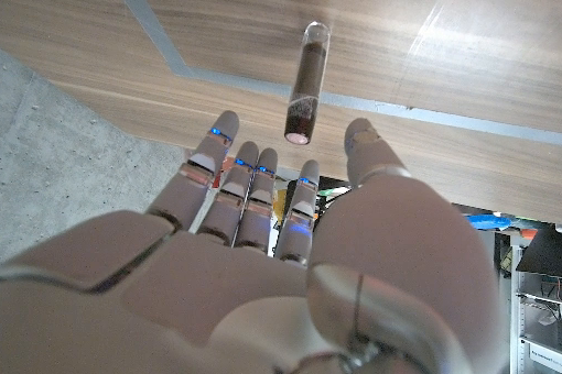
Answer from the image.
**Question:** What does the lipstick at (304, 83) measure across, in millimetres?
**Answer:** about 17 millimetres

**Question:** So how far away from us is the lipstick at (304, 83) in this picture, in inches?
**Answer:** about 6.1 inches

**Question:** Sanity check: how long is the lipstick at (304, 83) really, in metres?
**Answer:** about 0.080 metres

